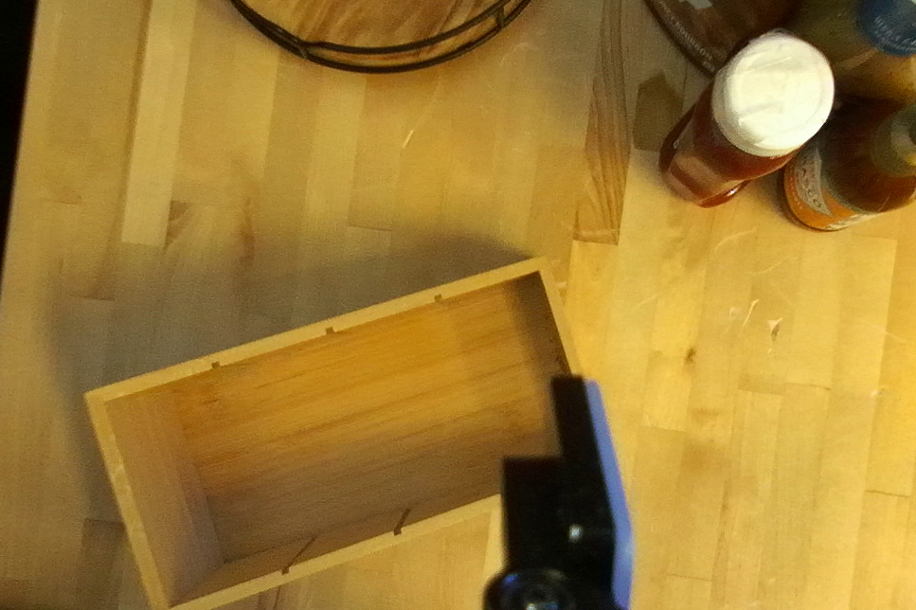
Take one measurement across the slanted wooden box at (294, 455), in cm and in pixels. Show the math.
True size ≈ 26.7 cm
Edge pixels: (119, 510), (572, 369)
Size in pixels = √((572 − 119)² + (510 − 369)²) = 474 px
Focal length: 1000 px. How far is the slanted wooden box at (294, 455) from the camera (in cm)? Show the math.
Depth = focal length × true size / size in pixels = 1000 × 26.7 / 474 = 56.3 cm
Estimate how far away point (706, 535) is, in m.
0.613
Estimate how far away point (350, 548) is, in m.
0.528
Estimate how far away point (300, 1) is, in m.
0.599
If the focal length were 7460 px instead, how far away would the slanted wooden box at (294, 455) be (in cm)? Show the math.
Depth = focal length × true size / size in pixels = 7460 × 26.7 / 474 = 420.2 cm
